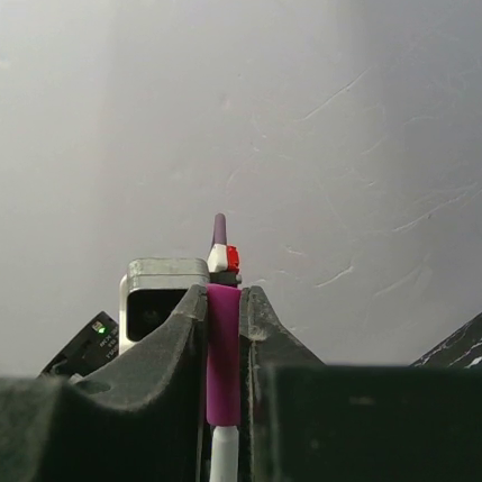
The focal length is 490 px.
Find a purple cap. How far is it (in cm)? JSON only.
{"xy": [221, 294], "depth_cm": 13.4}
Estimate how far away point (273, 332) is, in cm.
10.2
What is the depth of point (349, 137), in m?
0.617
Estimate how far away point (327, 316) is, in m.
0.679
